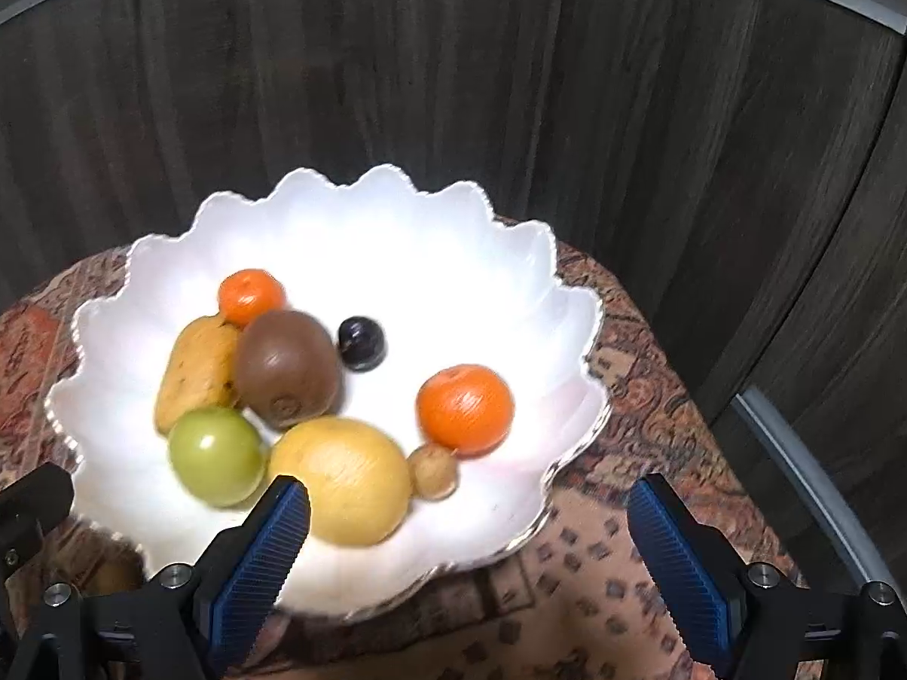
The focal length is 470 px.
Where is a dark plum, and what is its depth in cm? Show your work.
Position in the image: (361, 343)
Edges: (361, 316), (361, 372)
Size in the image = 372 - 316 = 56 px
Physical size ~ 3.2 cm
Depth = focal length * physical size / size in the image = 470 * 3.2 / 56 = 26.9 cm
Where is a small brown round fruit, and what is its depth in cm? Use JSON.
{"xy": [434, 470], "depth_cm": 19.9}
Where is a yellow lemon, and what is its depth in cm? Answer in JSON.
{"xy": [344, 480], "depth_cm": 16.5}
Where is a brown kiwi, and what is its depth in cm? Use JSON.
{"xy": [287, 367], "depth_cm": 20.5}
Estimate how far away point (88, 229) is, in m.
0.37
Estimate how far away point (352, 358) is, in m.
0.26
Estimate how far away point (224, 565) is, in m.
0.07
